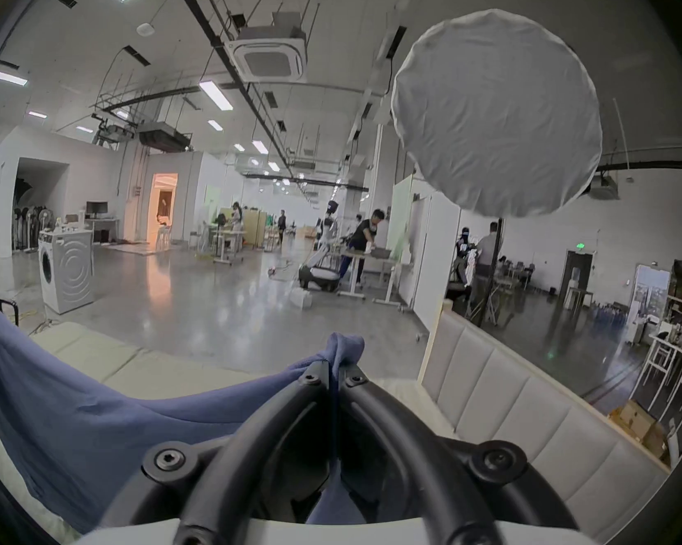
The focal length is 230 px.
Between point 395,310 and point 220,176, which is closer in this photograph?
point 395,310

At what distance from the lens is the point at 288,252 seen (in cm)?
704.1

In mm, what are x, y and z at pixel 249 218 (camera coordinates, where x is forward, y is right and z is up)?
(6443, -2720, 1605)

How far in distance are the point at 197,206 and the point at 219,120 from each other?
2.817 metres

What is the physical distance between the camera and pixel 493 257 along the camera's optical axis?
1.105 meters

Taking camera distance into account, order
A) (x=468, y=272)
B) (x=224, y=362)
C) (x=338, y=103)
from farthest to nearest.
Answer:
1. (x=338, y=103)
2. (x=468, y=272)
3. (x=224, y=362)

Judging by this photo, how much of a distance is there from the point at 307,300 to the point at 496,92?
2.943 metres

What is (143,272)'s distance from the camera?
3334mm

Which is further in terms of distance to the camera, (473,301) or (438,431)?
(473,301)

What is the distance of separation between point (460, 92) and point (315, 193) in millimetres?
6578

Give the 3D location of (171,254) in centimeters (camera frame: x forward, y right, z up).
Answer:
(496.8, -434.8, 44.2)

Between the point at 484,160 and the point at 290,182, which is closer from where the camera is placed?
the point at 484,160

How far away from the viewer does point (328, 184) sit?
6.707 m

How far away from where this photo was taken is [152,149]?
527.7cm

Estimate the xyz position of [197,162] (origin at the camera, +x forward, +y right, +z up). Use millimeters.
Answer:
(5570, -4269, 3251)

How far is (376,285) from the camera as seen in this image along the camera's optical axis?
4952 mm

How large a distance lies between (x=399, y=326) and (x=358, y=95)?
5.866 metres

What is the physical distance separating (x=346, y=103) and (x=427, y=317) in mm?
6018

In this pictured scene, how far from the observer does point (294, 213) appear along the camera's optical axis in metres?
6.819

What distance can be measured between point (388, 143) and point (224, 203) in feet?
17.318

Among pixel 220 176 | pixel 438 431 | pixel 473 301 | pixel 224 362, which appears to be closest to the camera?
pixel 438 431

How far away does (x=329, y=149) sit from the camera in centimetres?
720.7

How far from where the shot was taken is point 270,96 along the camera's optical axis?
17.382 feet
